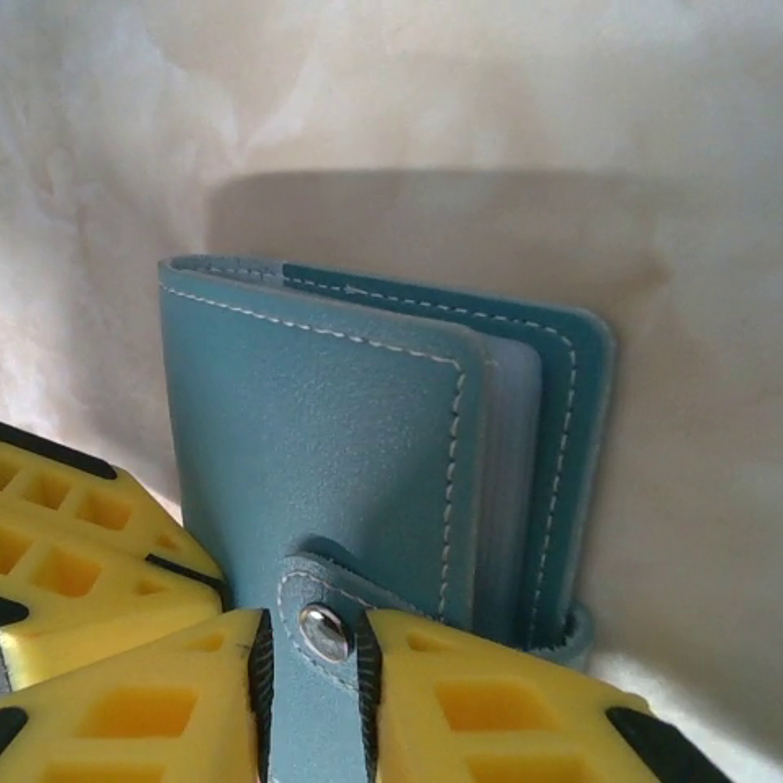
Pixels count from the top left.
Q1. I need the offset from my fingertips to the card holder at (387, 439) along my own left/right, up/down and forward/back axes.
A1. Right by 0.9 cm; up by 3.2 cm; forward by 0.3 cm

